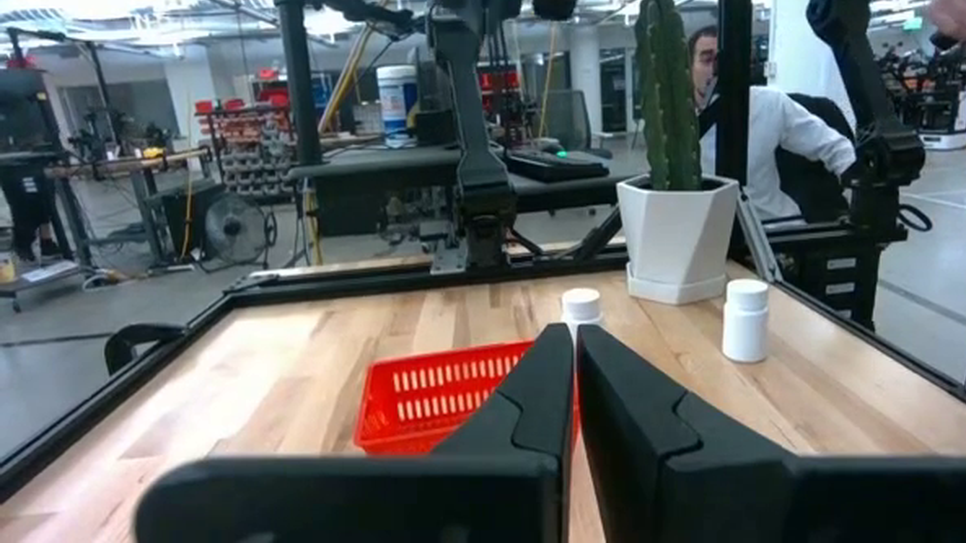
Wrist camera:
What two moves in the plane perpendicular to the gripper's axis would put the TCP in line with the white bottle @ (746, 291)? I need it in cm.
19 centimeters to the right and 14 centimeters down.
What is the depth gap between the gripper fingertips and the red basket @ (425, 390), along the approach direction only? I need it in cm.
26 centimeters.
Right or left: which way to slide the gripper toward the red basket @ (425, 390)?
Left.
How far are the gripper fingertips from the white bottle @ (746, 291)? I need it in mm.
416 millimeters.
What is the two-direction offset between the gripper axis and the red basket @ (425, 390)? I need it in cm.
9 centimeters to the left and 19 centimeters down.
